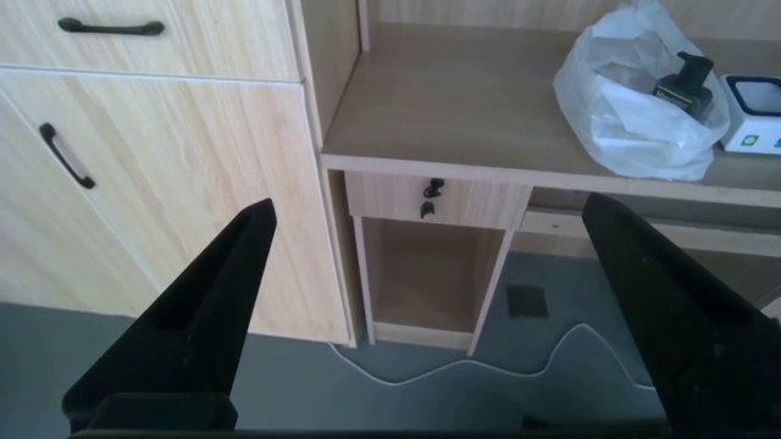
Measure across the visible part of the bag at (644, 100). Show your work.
True span ≈ 27.4 cm
Edges: (583, 30), (706, 171)
Apparent span = sqrt((706 - 583)^2 + (171 - 30)^2) = 187 px
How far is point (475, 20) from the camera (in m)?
0.835
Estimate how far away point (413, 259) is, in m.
1.143
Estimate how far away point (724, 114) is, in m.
0.555
